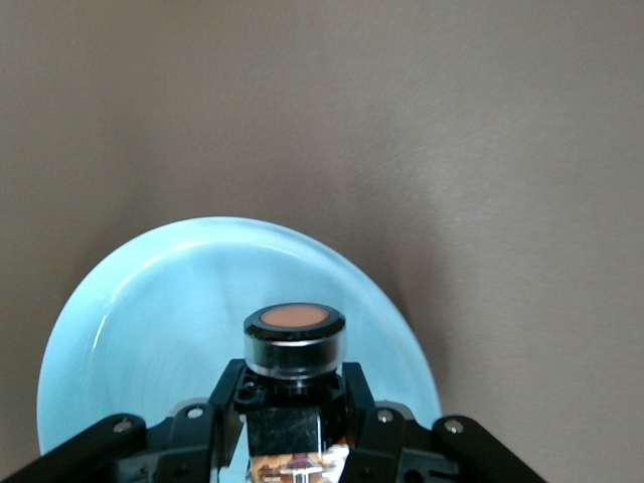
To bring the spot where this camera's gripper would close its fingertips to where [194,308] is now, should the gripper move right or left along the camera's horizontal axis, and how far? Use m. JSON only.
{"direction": "left", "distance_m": 0.051}

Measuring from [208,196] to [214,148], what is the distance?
0.023 meters

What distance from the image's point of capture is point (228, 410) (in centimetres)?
12.5

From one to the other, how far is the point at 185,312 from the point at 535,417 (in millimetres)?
164

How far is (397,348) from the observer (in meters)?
0.165

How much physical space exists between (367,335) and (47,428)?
15.5 centimetres

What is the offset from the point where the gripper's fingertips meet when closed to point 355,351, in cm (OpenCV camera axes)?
(2.5, -1.2, 0.7)

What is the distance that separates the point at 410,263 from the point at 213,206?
96 mm

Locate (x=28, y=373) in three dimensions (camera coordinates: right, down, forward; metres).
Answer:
(-0.158, 0.070, 0.206)

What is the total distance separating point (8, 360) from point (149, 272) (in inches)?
4.08

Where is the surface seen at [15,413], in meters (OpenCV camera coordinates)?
(-0.167, 0.092, 0.208)

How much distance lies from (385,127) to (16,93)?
0.193 m

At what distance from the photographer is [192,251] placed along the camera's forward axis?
0.180m

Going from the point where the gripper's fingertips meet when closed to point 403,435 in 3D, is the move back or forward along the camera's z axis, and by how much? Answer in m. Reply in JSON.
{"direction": "back", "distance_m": 0.053}

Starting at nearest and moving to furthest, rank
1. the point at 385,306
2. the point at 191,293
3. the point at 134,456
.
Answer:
the point at 134,456
the point at 385,306
the point at 191,293

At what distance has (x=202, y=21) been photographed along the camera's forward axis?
0.186 meters

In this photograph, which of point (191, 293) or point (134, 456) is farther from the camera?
point (191, 293)

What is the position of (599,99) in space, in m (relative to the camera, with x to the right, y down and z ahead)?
(0.114, -0.060, 0.159)

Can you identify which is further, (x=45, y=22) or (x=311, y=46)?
(x=45, y=22)

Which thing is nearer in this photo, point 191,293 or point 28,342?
point 191,293

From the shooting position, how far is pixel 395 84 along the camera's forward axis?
0.565ft

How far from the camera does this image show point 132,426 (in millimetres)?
108

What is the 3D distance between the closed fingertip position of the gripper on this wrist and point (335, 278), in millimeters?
47

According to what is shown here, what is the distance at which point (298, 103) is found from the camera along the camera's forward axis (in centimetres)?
17.9

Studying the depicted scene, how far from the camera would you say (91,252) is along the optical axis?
0.198m

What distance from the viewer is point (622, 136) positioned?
15.8 cm

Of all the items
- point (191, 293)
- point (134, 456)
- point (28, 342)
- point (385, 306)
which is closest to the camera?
point (134, 456)
